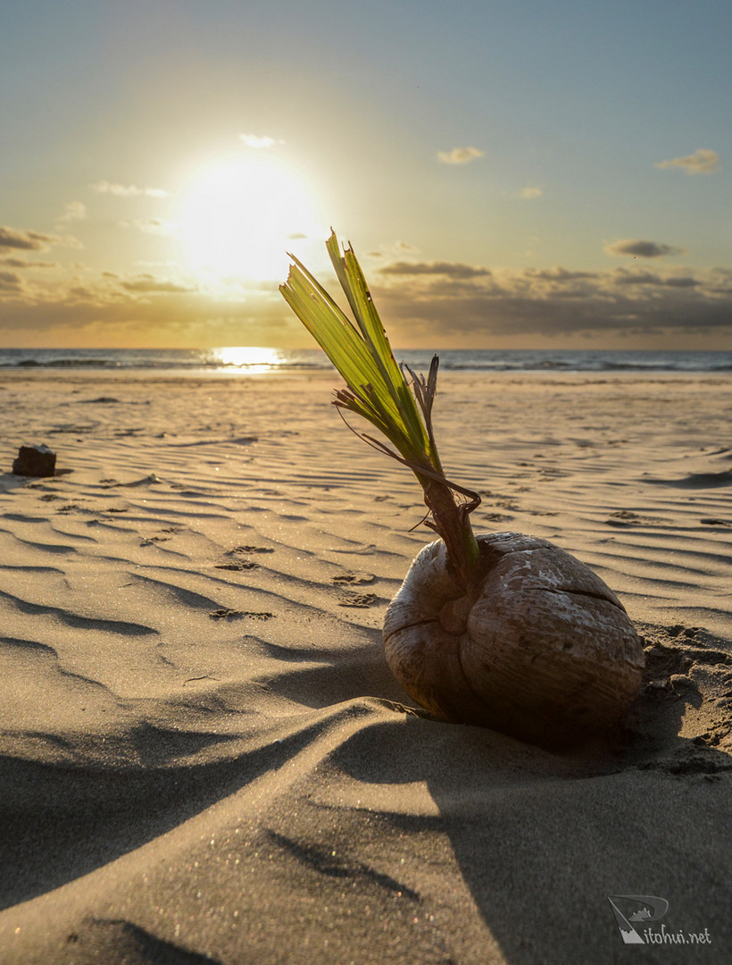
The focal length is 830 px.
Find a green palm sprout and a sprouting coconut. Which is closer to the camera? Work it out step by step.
Green palm sprout: pixel (384, 393), depth ≈ 71.7 cm
Sprouting coconut: pixel (462, 581), depth ≈ 79.9 cm
Depths: 71.7 < 79.9
Answer: green palm sprout
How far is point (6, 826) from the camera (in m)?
0.679
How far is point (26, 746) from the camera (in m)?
0.753
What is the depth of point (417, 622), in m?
0.812
